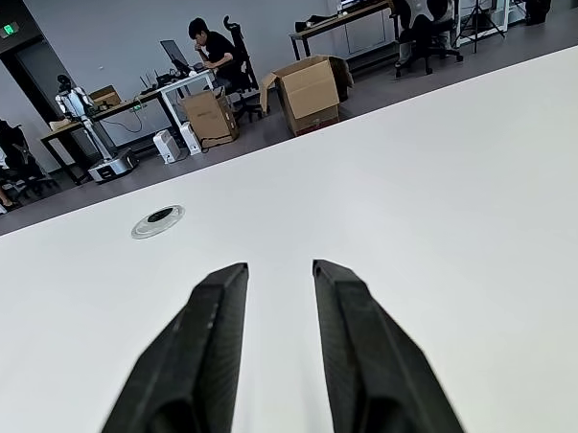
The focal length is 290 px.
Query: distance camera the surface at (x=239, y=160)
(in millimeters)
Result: 458mm
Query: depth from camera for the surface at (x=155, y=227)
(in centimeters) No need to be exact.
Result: 35cm
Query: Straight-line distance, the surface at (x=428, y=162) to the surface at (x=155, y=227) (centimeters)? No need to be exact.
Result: 31cm
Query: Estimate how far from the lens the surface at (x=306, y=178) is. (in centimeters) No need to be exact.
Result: 34cm
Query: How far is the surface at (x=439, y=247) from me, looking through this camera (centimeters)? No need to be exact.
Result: 19cm
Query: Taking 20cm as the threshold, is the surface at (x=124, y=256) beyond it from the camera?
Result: yes
